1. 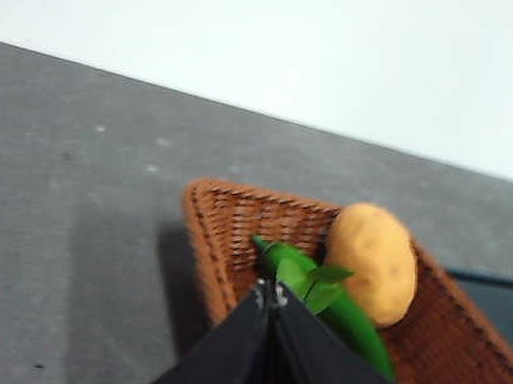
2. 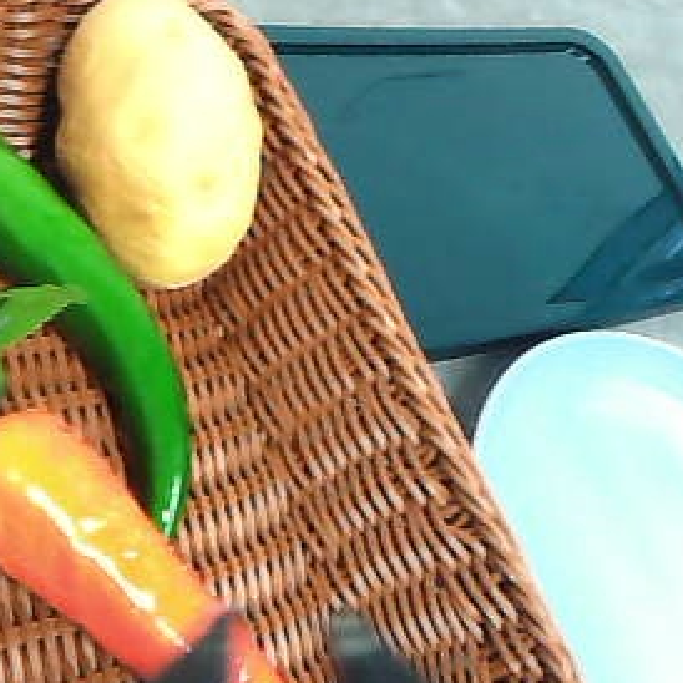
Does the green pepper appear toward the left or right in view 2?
left
